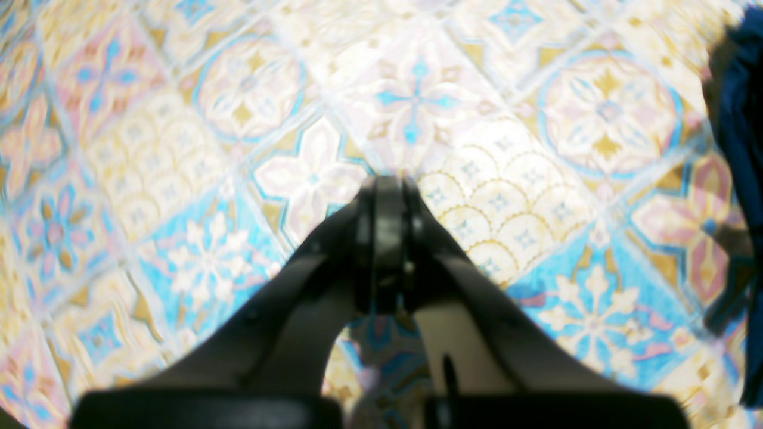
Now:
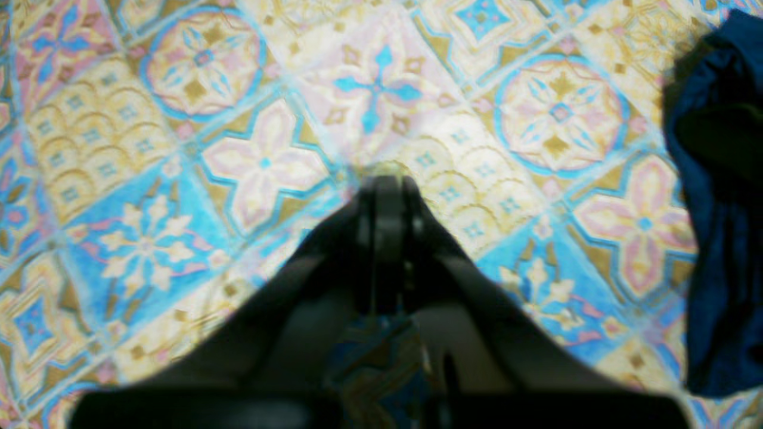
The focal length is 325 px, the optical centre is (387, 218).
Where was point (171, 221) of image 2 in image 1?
[231, 237]
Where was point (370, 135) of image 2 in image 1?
[413, 147]
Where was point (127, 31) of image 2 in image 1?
[176, 64]
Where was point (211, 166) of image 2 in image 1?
[263, 184]
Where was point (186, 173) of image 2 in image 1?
[241, 191]
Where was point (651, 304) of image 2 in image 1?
[717, 312]
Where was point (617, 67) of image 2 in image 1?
[664, 59]
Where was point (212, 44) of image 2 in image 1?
[255, 70]
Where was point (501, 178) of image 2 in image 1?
[551, 183]
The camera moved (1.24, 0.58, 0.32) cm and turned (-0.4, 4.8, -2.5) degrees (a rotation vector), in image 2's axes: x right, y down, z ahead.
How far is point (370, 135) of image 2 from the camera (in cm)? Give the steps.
Same point in image 1: (413, 147)
Lens distortion: small
With the camera's turn undone = (413, 147) rotated by (0.4, -4.8, 2.5) degrees = (389, 145)
Shift in x = 389 - 370 = 19 px
Pixels from centre = 389 - 387 = 2 px
Depth = (focal length * move right - pixels from centre * move ahead) / shift = (325 * 1.24 - 2 * 0.32) / 19 = (403 - 0.64) / 19 = 402.36 / 19 = 21.2 cm
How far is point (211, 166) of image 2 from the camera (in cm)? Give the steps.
Same point in image 1: (263, 184)
Lens distortion: small
With the camera's turn undone = (263, 184) rotated by (0.4, -4.8, 2.5) degrees = (232, 174)
Shift in x = 232 - 211 = 21 px
Pixels from centre = 232 - 387 = -155 px
Depth = (focal length * move right - pixels from centre * move ahead) / shift = (325 * 1.24 - (-155) * 0.32) / 21 = (403 - (-49.6)) / 21 = 452.6 / 21 = 21.6 cm
